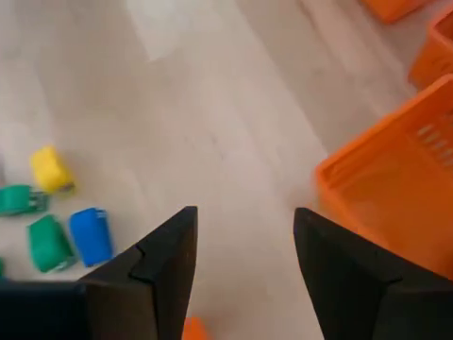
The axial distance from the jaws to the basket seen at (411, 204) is 10.1 centimetres.
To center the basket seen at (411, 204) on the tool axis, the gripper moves 12.7 centimetres to the right and 4.4 centimetres down.
